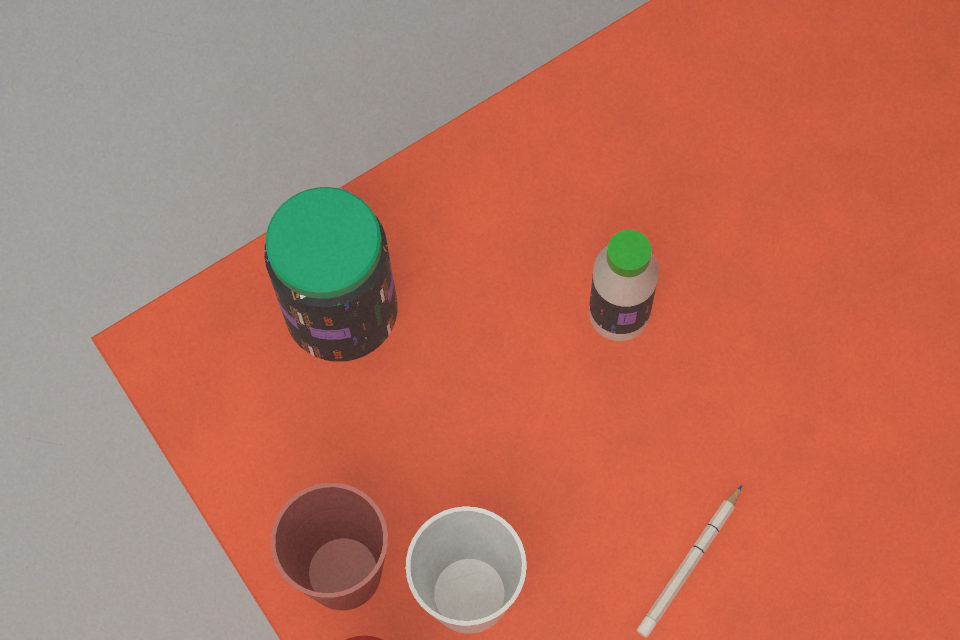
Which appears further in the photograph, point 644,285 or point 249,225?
point 249,225

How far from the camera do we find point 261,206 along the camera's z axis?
198.8 cm

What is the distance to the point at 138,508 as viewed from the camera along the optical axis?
186.2 centimetres

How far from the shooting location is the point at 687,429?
1.247m

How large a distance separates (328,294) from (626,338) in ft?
0.799

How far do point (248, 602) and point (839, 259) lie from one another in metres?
0.818

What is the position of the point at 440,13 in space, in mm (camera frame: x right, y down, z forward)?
(-48, -371, 2076)

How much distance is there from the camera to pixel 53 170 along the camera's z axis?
201.0 cm

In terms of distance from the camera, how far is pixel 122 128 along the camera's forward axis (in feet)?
6.653

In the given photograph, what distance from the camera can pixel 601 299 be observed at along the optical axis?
1.213m

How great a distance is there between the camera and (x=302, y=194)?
3.834 ft

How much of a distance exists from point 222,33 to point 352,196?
968mm

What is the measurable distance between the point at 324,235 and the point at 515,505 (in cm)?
24.1

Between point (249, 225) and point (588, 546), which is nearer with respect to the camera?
point (588, 546)

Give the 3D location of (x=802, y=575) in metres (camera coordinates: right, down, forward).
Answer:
(0.227, 0.180, 1.207)

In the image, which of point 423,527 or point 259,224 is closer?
point 423,527

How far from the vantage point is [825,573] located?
47.52 inches
